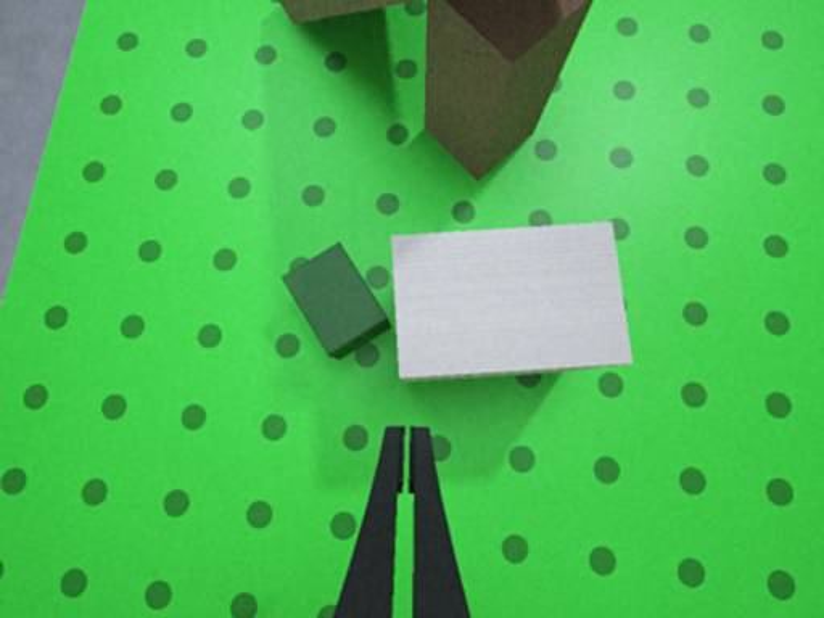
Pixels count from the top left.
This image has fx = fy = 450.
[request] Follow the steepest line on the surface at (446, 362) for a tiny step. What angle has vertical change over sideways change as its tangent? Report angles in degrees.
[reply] 0
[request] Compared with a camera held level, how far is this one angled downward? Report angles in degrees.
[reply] 80
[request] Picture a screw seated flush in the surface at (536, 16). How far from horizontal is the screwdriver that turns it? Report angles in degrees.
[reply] 90
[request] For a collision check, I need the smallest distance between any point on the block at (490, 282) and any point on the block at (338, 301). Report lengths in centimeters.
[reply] 0.5
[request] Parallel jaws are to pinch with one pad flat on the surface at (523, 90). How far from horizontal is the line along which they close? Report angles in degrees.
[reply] 0
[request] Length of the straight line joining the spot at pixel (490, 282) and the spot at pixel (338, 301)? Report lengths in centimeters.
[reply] 7.6
